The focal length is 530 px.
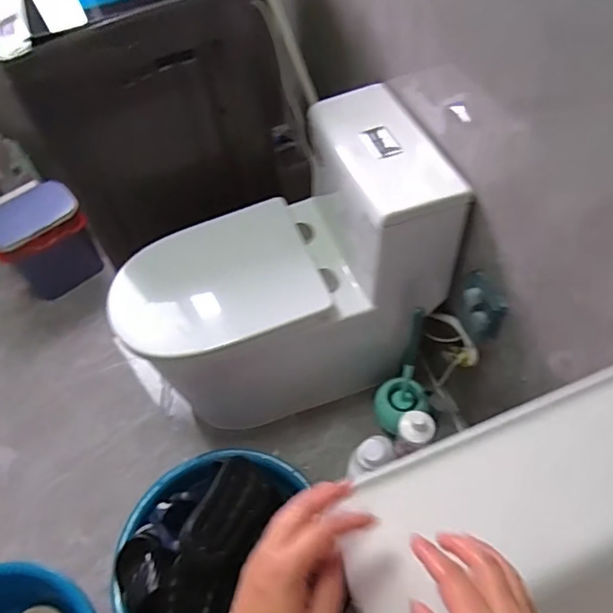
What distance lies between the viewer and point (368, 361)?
1322 millimetres

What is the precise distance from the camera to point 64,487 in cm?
137.4

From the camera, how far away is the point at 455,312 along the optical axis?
1.13 metres

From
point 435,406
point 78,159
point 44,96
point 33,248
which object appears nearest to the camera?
point 44,96

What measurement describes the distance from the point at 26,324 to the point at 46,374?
0.22m

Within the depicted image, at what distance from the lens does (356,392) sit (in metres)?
1.38

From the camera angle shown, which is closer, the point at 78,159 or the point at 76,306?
the point at 78,159

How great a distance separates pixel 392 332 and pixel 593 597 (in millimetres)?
816

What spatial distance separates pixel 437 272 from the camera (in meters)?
1.14

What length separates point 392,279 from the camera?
3.688ft

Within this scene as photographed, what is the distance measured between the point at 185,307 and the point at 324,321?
541 mm

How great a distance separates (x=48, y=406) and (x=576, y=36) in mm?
1504

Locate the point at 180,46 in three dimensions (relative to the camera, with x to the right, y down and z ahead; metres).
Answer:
(-0.265, -0.549, 1.124)

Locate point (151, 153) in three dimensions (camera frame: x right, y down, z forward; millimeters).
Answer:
(-369, -365, 1273)

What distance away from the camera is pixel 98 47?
108.8 cm

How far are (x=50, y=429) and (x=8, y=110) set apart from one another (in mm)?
1001

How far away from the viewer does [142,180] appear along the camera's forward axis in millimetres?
1310

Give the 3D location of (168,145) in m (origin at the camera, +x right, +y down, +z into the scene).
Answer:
(-0.328, -0.383, 1.271)

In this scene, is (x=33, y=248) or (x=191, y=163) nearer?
(x=191, y=163)

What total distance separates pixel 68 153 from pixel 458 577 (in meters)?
1.19

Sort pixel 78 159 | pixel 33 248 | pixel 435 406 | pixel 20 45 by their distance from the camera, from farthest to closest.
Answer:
pixel 33 248
pixel 435 406
pixel 78 159
pixel 20 45

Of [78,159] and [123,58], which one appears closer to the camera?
[123,58]

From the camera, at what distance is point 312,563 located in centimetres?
38.5
